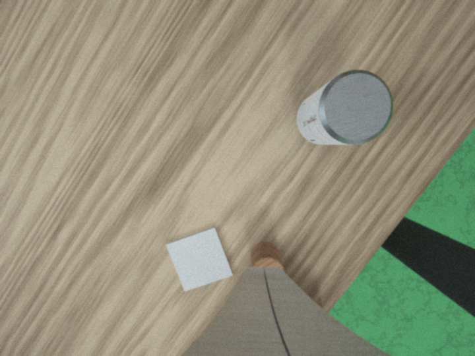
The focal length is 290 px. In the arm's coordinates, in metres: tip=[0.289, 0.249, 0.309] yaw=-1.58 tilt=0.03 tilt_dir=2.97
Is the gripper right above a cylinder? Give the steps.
Cylinder: pixel (266, 256)
Going straight down, the gripper lands at: (251, 188)
Gap right in the image ≈ 0.018 m
Gap up in the image ≈ -0.074 m
Image right, in the arm's axes = (cos(yaw), sin(yaw)) = (cos(-1.58), sin(-1.58)) = (-0.009, -1.000)
Image up, in the arm's axes = (-sin(yaw), cos(yaw)) = (1.000, -0.009)
Move = gap right * image right + gap up * image up = 0.018 * (-0.009, -1.000) + (-0.074) * (1.000, -0.009) = (-0.074, -0.017) m
Target = tip + move = (0.289, 0.249) + (-0.074, -0.017) = (0.215, 0.232) m
Length of the move = sqrt((-0.074)^2 + (-0.017)^2) = 0.076 m
Lined up (within 0.02 m)? 0.076 >= 0.02, so no
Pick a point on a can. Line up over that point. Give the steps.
Can: pixel (346, 110)
Going straight down, the gripper lands at: (251, 188)
Gap right in the image ≈ 0.080 m
Gap up in the image ≈ 0.090 m
Image right, in the arm's axes = (cos(yaw), sin(yaw)) = (cos(-1.58), sin(-1.58)) = (-0.009, -1.000)
Image up, in the arm's axes = (-sin(yaw), cos(yaw)) = (1.000, -0.009)
Move = gap right * image right + gap up * image up = 0.080 * (-0.009, -1.000) + 0.090 * (1.000, -0.009) = (0.089, -0.081) m
Target = tip + move = (0.289, 0.249) + (0.089, -0.081) = (0.378, 0.168) m
Length of the move = sqrt(0.089^2 + (-0.081)^2) = 0.120 m
Lined up before moving (within 0.02 m)? 0.120 >= 0.02, so no
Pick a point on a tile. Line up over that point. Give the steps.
Tile: pixel (199, 259)
Going straight down, the gripper lands at: (251, 188)
Gap right in the image ≈ -0.069 m
Gap up in the image ≈ -0.100 m
Image right, in the arm's axes = (cos(yaw), sin(yaw)) = (cos(-1.58), sin(-1.58)) = (-0.009, -1.000)
Image up, in the arm's axes = (-sin(yaw), cos(yaw)) = (1.000, -0.009)
Move = gap right * image right + gap up * image up = -0.069 * (-0.009, -1.000) + (-0.100) * (1.000, -0.009) = (-0.099, 0.070) m
Target = tip + move = (0.289, 0.249) + (-0.099, 0.070) = (0.190, 0.319) m
Length of the move = sqrt((-0.099)^2 + 0.070^2) = 0.121 m
Lined up before moving (within 0.02 m)? 0.121 >= 0.02, so no
